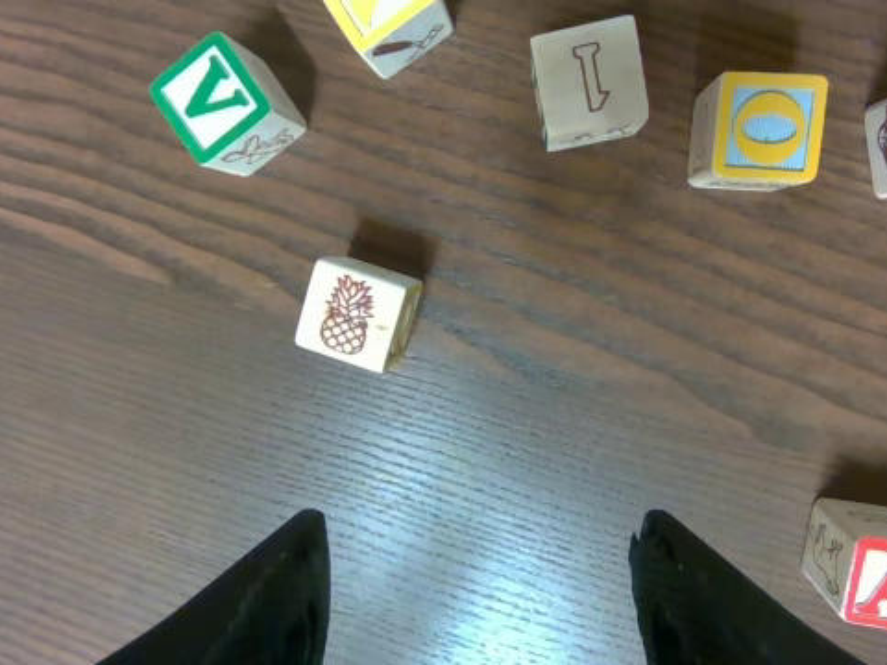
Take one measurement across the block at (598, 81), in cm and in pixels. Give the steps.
Actual size ~ 3.0 cm
Opposite edges: (537, 92), (642, 74)
Apparent size = sqrt((642 - 537)**2 + (92 - 74)**2) = 107 px
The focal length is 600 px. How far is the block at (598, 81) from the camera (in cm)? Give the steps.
Depth = focal length * actual size / apparent size = 600 * 3.0 / 107 = 16.8 cm
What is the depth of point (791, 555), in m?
0.217
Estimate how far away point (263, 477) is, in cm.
23.3
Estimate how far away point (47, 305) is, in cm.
23.1
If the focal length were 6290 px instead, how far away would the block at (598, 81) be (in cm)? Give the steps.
Depth = focal length * actual size / apparent size = 6290 * 3.0 / 107 = 176.4 cm
